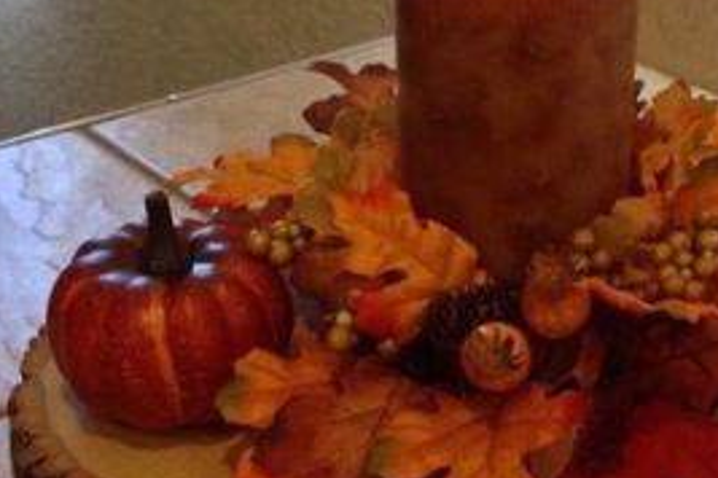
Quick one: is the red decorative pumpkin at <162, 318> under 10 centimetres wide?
yep
